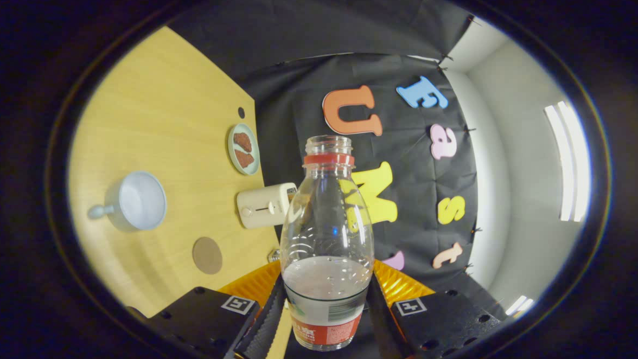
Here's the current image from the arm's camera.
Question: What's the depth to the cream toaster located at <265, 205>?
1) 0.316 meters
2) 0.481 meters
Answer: 2

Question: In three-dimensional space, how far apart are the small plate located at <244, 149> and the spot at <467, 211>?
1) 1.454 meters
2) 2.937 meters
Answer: 1

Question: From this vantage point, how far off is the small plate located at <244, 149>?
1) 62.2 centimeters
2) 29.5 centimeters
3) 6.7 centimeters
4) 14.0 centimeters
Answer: 1

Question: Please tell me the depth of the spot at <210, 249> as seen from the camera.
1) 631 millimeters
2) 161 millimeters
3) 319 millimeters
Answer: 3

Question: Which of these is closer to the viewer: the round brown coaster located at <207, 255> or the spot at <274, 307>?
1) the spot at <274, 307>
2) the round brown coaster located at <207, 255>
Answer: 1

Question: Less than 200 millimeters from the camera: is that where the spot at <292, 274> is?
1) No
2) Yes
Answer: 2

